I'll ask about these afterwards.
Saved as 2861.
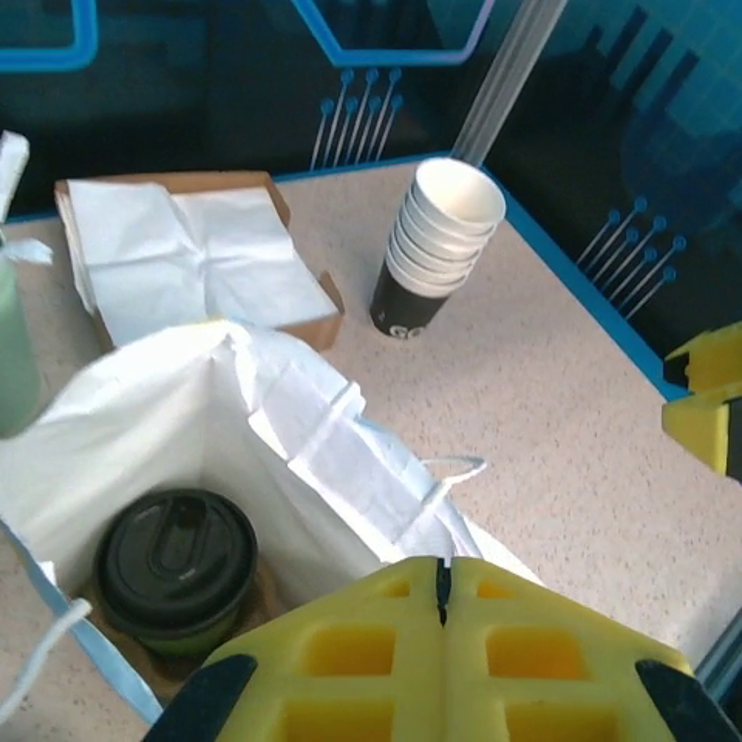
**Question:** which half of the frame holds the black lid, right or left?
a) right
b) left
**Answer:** b

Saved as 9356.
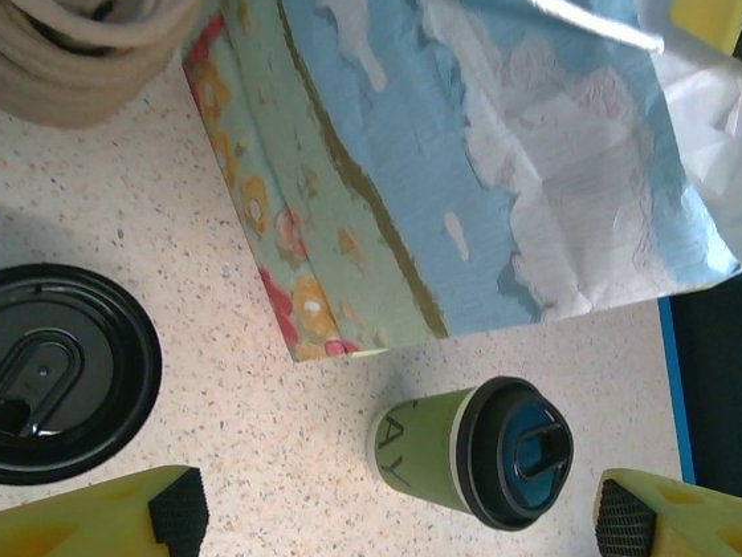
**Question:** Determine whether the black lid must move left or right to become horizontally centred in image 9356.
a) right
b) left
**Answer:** a

